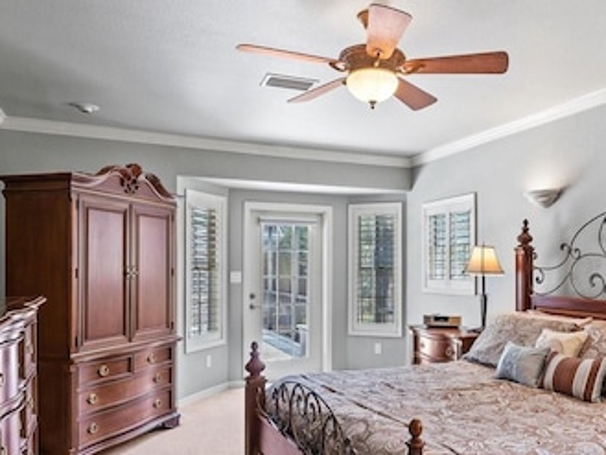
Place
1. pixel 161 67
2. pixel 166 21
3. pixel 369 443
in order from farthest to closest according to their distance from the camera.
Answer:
pixel 161 67 → pixel 166 21 → pixel 369 443

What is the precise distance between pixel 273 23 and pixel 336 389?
2.00 meters

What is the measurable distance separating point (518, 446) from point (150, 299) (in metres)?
3.52

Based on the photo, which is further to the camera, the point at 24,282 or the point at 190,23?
the point at 24,282

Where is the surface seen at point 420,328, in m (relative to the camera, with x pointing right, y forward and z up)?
(1.09, 5.11, -0.93)

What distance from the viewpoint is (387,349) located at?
671cm

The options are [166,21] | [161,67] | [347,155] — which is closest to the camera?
[166,21]

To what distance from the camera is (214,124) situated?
17.4 ft

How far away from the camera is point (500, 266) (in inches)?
191

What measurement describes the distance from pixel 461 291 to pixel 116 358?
10.5 ft

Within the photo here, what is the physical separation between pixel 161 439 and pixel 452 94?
3.58 m

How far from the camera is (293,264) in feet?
22.8

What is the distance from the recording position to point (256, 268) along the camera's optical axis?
6.77m

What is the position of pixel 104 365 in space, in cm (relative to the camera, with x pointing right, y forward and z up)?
(-144, 446, -104)

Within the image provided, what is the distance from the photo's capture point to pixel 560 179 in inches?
172

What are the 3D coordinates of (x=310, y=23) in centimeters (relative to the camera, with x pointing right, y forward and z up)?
(6, 307, 105)

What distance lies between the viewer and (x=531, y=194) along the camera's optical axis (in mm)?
4475

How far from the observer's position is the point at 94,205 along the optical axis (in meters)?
4.44

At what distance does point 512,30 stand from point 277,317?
462 cm

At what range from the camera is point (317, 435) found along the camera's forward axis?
2.82 metres

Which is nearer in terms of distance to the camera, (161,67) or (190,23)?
(190,23)

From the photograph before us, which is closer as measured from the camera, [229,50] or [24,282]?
[229,50]

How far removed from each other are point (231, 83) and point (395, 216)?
10.5 ft
